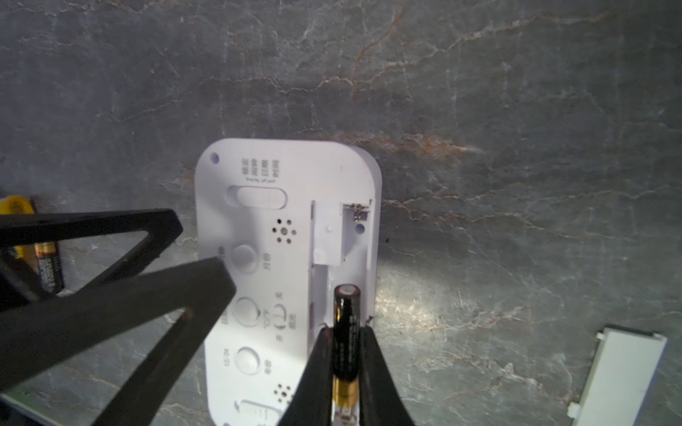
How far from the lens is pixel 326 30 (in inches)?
4.88

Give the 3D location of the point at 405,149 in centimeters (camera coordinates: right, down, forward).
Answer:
(3.3, -2.8, 12.6)

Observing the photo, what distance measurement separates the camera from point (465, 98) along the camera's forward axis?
117mm

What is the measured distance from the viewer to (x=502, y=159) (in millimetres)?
118

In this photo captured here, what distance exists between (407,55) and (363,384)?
0.431ft

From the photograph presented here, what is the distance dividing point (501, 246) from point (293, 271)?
0.106 meters

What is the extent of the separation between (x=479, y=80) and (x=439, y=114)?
2.2cm

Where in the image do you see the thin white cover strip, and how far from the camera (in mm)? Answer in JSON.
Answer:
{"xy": [620, 372], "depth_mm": 121}

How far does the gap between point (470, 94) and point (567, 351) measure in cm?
13.5

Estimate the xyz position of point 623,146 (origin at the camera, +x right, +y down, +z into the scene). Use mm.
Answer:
(128, -26, 108)

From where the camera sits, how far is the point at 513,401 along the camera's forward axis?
0.135 metres

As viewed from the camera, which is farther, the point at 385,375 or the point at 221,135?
the point at 221,135

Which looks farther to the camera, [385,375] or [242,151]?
[242,151]

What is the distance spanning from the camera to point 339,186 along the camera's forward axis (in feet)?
0.287

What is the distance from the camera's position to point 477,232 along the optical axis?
0.411 feet

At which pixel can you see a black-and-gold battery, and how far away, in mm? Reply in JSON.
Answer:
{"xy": [347, 317], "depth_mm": 89}

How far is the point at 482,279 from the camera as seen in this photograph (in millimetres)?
128

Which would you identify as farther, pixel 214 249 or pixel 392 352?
pixel 392 352

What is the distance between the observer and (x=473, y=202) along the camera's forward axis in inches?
4.86
